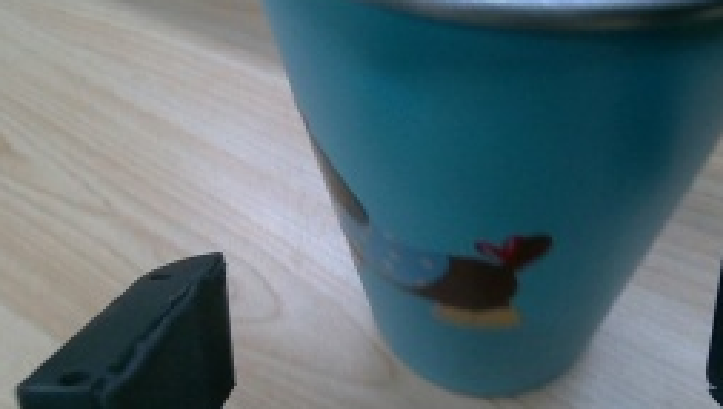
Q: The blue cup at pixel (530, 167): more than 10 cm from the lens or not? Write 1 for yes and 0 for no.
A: 0
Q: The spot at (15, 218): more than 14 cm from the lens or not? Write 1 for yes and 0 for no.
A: 1
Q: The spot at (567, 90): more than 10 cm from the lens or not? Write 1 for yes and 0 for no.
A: 0
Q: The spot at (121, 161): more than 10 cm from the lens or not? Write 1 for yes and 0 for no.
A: 1
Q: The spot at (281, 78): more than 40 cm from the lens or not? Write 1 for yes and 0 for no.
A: 0
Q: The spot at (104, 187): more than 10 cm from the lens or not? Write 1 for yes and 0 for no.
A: 1
